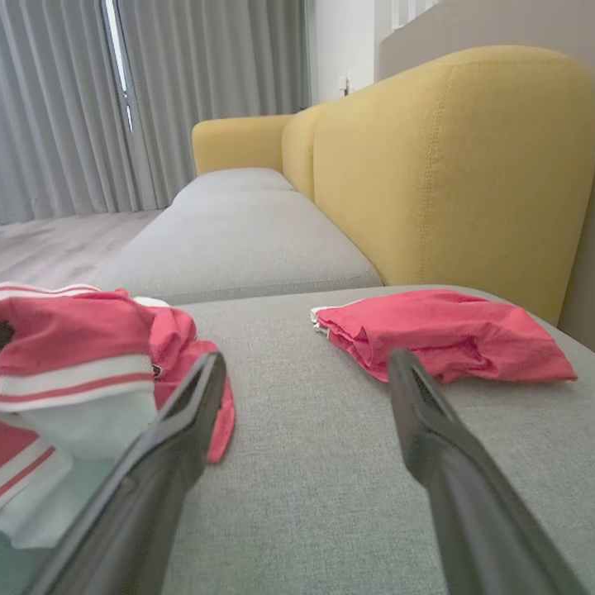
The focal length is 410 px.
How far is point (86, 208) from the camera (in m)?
3.57
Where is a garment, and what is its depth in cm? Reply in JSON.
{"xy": [470, 335], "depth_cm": 31.0}
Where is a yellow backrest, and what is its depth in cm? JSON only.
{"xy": [455, 147], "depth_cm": 60.8}
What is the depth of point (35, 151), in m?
3.34
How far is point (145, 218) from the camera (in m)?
3.26
